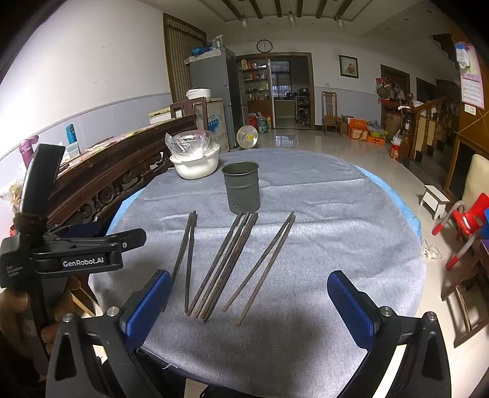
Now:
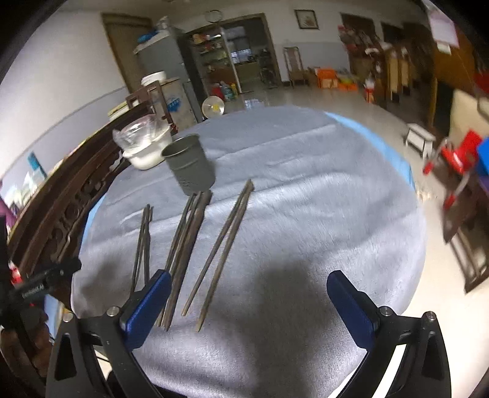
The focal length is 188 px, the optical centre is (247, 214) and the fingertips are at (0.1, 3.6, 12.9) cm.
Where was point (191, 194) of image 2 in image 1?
[239, 213]
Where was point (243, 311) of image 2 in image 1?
[279, 313]
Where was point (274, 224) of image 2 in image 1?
[310, 251]
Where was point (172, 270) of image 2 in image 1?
[217, 272]
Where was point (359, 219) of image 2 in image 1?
[375, 258]
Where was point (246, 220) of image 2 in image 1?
[287, 243]
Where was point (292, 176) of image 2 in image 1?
[326, 216]
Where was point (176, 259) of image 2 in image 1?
[223, 263]
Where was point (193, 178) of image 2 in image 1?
[244, 199]
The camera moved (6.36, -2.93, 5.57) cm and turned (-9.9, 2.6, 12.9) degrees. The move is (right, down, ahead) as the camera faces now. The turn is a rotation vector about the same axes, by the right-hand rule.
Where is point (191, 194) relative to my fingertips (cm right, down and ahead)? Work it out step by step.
Same point in image 1: (239, 213)
Lens distortion: too large to triangulate
Depth by eye ~ 35.9 cm
Right of the camera ~ -11.2 cm
Down from the camera ~ -4.1 cm
Offset = (right, down, depth) - fingertips = (-11.2, -4.1, 35.9) - (0.1, 3.6, 12.9) = (-11.3, -7.7, 23.0) cm
Would closing now pinch that exact spot? no
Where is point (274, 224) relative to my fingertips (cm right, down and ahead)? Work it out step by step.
Same point in image 1: (310, 251)
Lens distortion: too large to triangulate
Depth by eye ~ 27.5 cm
Right of the camera = (x - centre x) * depth / focal length = (274 - 247) * 27.5 / 188 = 3.9 cm
Down from the camera = (y - centre y) * depth / focal length = (224 - 214) * 27.5 / 188 = 1.5 cm
Offset = (right, down, depth) - fingertips = (3.9, 1.5, 27.5) - (0.1, 3.6, 12.9) = (3.8, -2.1, 14.6) cm
Would closing now pinch that exact spot? no
